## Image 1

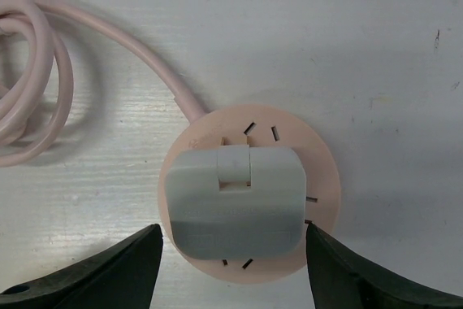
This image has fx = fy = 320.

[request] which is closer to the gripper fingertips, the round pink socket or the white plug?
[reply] white plug
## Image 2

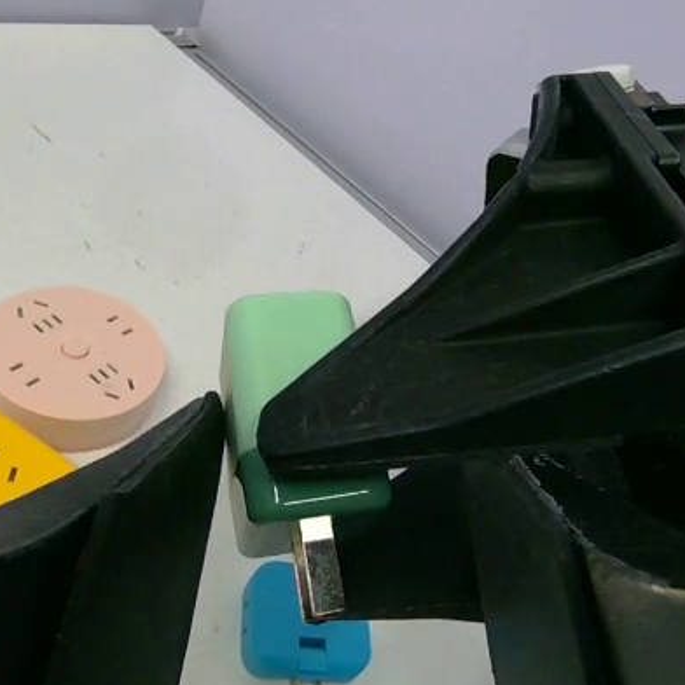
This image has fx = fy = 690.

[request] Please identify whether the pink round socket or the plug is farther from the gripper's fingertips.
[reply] pink round socket
